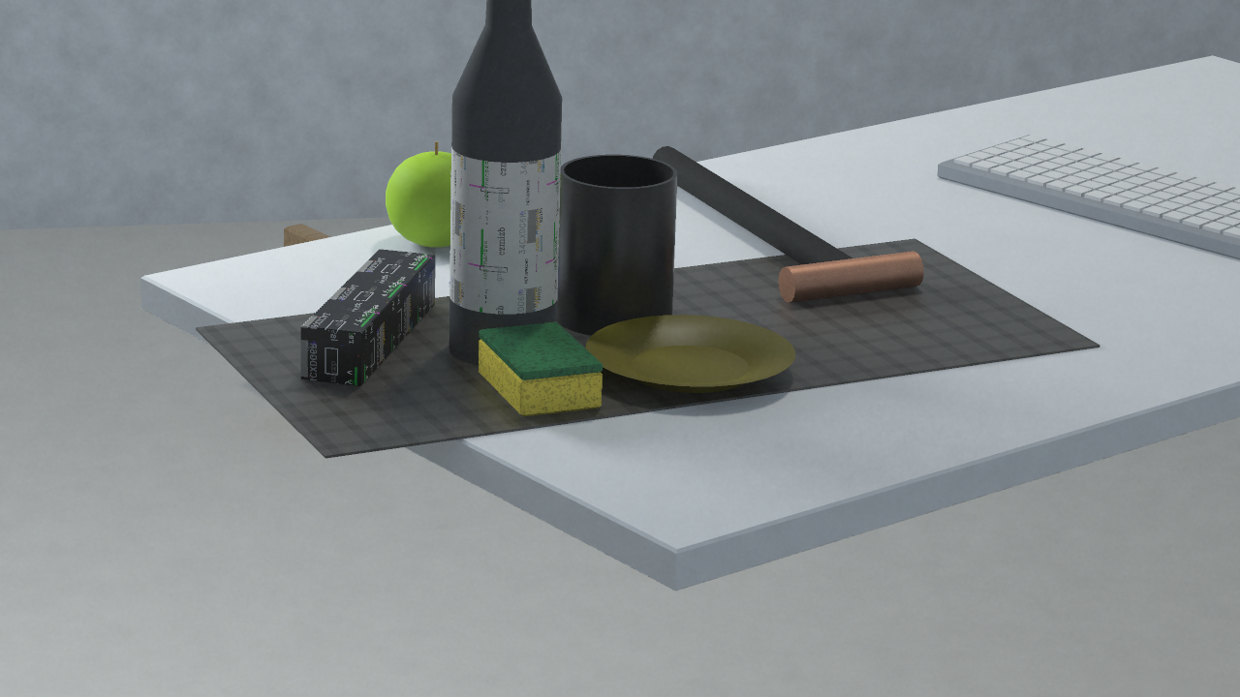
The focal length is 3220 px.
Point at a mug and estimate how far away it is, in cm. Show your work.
Position in the image: (615, 240)
Edges: (559, 244), (675, 246)
Span in the image = √((675 - 559)² + (246 - 244)²) = 116 px
Physical span ≈ 8.3 cm
Depth = focal length · physical span / span in the image = 3220 · 8.3 / 116 = 230.4 cm
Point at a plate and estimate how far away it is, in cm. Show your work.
Position in the image: (691, 352)
Edges: (591, 353), (794, 353)
Span in the image = 794 - 591 = 203 px
Physical span ≈ 14.3 cm
Depth = focal length · physical span / span in the image = 3220 · 14.3 / 203 = 226.8 cm
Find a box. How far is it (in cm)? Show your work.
Position in the image: (367, 318)
Edges: (338, 290), (398, 344)
Span in the image = √((398 - 338)² + (344 - 290)²) = 81 px
Physical span ≈ 5.7 cm
Depth = focal length · physical span / span in the image = 3220 · 5.7 / 81 = 226.6 cm
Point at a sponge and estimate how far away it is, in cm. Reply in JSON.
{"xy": [540, 369], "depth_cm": 216.0}
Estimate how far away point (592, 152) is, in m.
5.293
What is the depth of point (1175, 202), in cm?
262.3
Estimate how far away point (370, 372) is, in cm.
222.8
